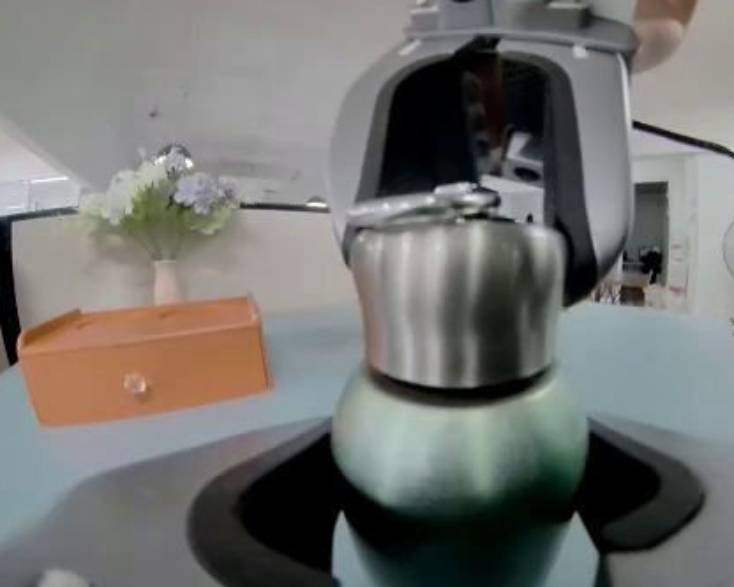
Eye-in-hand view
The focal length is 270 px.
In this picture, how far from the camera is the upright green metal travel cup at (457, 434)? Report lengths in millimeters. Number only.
59

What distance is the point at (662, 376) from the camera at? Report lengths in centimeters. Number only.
16.6

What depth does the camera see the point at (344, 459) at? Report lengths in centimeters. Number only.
8.0

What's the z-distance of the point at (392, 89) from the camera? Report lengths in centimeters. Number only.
8.7

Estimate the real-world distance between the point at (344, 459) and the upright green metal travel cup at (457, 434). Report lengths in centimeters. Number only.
4.1

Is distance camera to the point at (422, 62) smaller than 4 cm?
no

